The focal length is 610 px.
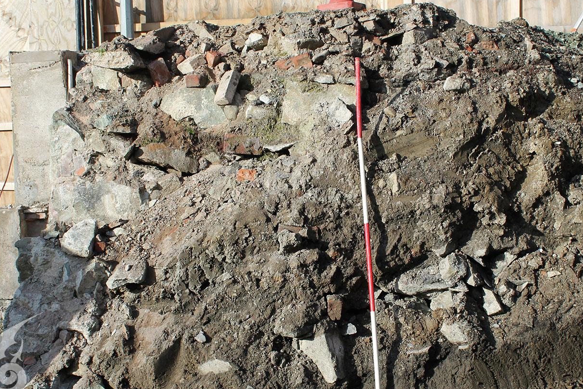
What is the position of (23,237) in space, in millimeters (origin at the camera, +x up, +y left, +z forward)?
(-366, 2299, 5335)

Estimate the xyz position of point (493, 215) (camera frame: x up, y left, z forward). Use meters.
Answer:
(-0.16, -1.50, 4.50)

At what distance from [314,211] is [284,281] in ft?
1.78

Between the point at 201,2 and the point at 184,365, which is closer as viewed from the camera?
the point at 184,365

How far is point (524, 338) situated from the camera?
4197mm

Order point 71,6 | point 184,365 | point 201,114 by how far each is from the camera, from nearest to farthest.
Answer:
point 184,365, point 201,114, point 71,6

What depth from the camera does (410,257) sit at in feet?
14.4

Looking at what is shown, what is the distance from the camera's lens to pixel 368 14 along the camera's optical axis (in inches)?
210

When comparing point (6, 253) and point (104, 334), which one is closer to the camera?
point (104, 334)

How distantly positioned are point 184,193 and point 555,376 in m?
3.02

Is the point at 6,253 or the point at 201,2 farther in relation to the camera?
the point at 201,2

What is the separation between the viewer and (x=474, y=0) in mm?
6800

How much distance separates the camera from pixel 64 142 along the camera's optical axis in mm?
5412

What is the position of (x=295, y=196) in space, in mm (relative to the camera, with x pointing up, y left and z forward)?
(-13, -27, 4404)

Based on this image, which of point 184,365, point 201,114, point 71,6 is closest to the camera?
point 184,365

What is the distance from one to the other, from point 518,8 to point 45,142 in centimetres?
508

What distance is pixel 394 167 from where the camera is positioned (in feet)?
14.6

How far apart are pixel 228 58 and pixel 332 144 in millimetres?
1390

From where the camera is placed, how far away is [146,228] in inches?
185

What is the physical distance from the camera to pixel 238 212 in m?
4.36

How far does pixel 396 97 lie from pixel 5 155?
5146 mm

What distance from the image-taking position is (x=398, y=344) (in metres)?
4.14

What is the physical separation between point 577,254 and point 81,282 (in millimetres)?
3723
